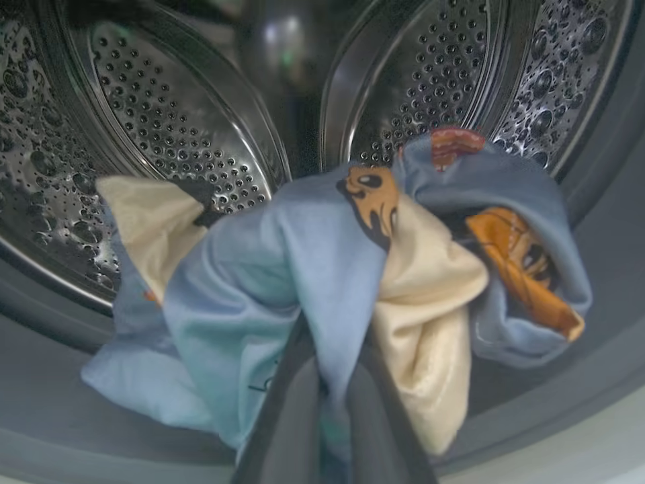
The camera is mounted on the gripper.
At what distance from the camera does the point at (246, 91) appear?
39.9 centimetres.
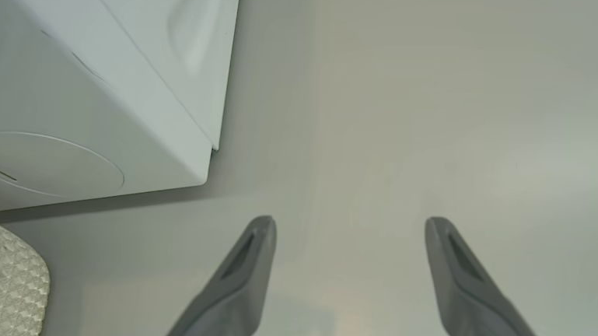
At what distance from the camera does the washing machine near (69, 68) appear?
26.1 centimetres.
